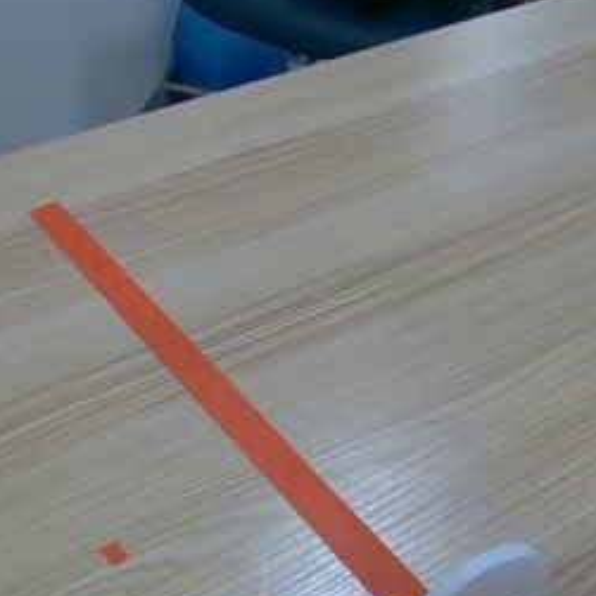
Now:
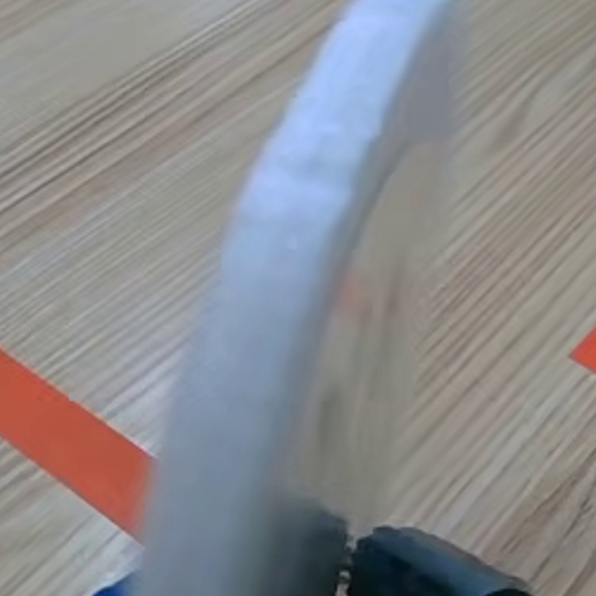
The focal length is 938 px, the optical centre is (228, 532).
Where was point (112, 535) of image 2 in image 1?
[303, 527]
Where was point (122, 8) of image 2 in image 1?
[375, 216]
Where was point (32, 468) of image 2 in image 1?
[266, 482]
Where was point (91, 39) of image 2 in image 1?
[352, 233]
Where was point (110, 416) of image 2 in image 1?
[315, 464]
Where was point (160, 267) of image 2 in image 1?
[363, 385]
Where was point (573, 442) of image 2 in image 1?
[585, 540]
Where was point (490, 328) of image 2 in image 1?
[555, 464]
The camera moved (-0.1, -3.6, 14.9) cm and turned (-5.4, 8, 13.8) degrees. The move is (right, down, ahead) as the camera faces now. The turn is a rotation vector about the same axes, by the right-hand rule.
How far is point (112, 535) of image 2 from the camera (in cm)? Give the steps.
Same point in image 1: (303, 527)
Lens distortion: small
Without the rotation = (303, 527) rotated by (5.4, -8, -13.8) degrees = (159, 437)
Disparity in y = 437 - 535 = -98 px
Pixels from centre = 437 - 532 = -95 px
Depth = (focal length · move down - pixels from centre · move ahead) / disparity = (938 · (-3.6) - (-95) · 14.9) / (-98) = (-3376.8 - (-1415.5)) / (-98) = -1961.3 / (-98) = 20.0 cm
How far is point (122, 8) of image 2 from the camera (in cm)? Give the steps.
Same point in image 1: (375, 216)
Lens distortion: too large to triangulate
Estimated depth ≈ 29.6 cm
